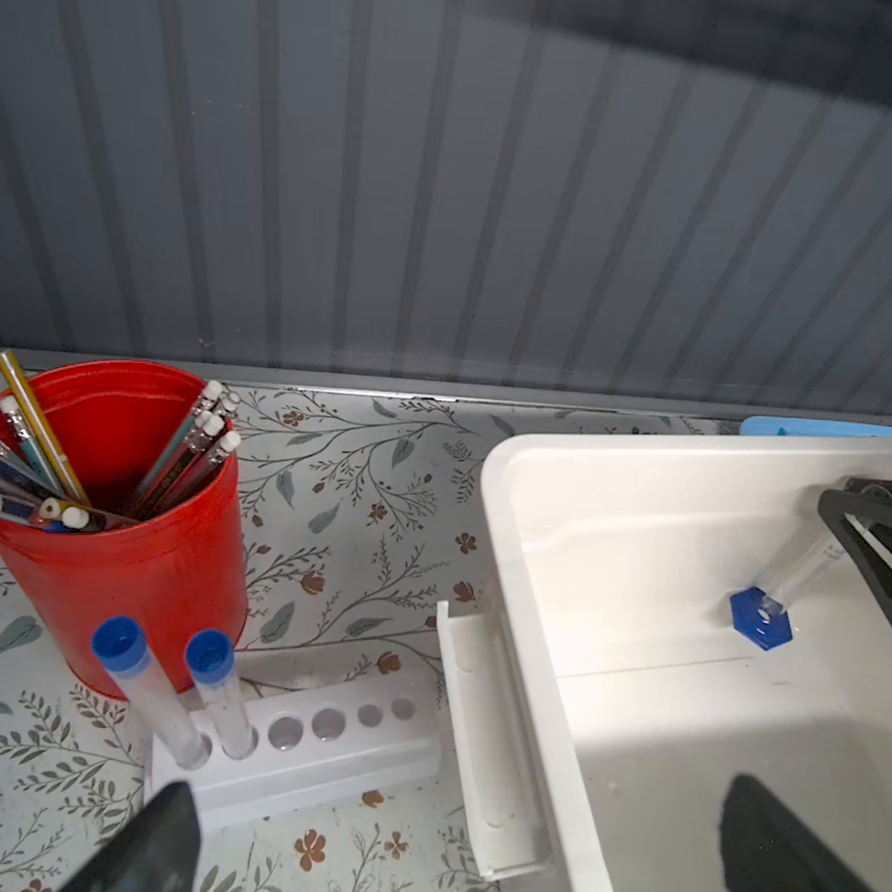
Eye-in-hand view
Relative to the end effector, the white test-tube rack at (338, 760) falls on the left.
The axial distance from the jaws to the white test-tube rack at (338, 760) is 15.7 cm.
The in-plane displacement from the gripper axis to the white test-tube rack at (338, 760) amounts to 5.8 cm left and 18.1 cm down.
